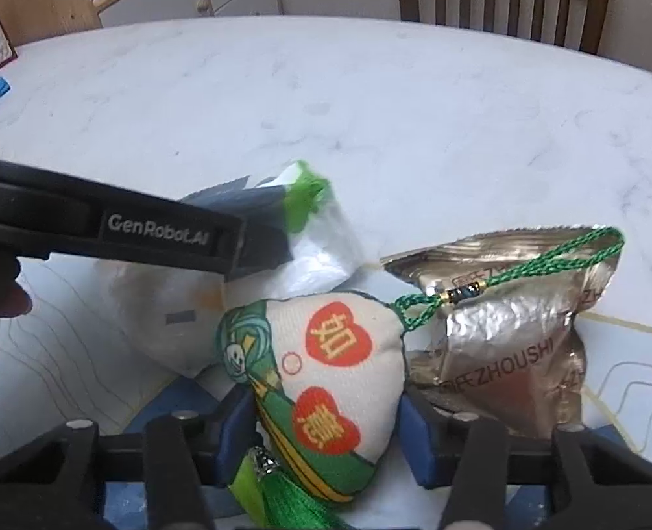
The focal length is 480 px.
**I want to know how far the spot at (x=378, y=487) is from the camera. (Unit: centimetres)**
Roughly 16.9 centimeters from the viewpoint.

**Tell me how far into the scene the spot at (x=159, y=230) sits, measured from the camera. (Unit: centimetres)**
Around 12.7 centimeters.

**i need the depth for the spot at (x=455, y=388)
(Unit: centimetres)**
It's 16.0 centimeters away.

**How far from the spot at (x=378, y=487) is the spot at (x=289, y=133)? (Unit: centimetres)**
Around 23.8 centimeters.

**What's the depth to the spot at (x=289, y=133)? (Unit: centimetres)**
32.5 centimeters.

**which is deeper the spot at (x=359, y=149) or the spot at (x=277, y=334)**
The spot at (x=359, y=149), I'd say.

